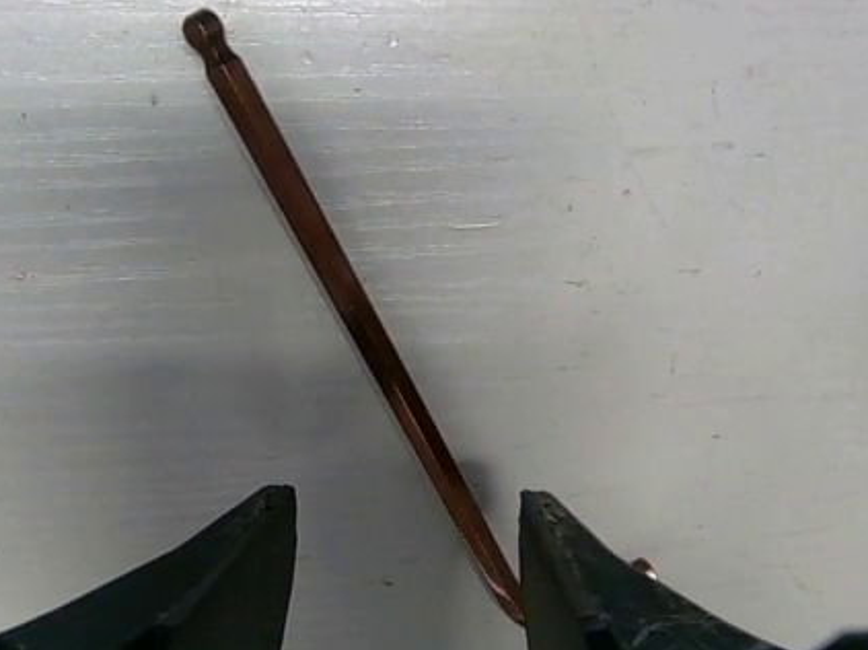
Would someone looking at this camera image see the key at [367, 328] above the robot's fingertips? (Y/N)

Y.

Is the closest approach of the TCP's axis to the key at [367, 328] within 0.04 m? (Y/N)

Y.

